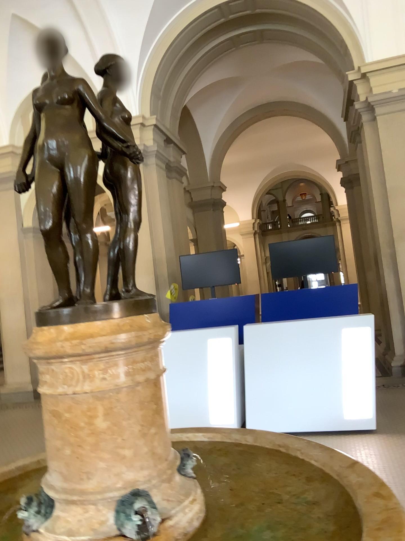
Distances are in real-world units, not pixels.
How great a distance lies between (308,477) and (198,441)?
2.28 feet

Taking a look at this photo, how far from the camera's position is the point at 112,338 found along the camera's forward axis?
58.3 inches

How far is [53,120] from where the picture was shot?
5.04ft

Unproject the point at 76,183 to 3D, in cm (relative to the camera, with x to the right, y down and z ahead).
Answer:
(-43, -28, 151)

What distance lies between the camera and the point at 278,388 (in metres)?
4.69

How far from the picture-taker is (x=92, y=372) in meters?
1.48

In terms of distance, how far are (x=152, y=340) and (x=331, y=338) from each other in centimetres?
335

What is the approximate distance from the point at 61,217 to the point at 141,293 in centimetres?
40

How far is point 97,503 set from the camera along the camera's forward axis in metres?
1.44

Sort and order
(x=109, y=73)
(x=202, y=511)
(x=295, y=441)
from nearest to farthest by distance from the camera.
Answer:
(x=202, y=511) → (x=109, y=73) → (x=295, y=441)

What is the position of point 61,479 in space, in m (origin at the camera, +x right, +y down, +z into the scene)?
(-0.47, 0.69, 1.48)

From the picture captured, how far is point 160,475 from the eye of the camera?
1562mm

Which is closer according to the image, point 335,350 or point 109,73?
point 109,73

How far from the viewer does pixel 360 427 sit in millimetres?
4508

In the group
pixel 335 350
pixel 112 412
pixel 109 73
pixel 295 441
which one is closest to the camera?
pixel 112 412

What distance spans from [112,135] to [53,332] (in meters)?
0.72

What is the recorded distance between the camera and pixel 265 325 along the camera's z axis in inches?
186

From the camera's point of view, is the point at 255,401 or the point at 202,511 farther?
the point at 255,401

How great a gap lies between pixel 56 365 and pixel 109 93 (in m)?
1.02

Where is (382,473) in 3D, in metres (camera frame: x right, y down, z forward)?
(1.39, 1.59, 3.50)

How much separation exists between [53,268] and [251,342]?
11.2ft

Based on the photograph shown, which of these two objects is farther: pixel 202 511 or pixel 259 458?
pixel 259 458

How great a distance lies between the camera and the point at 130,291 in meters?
1.70
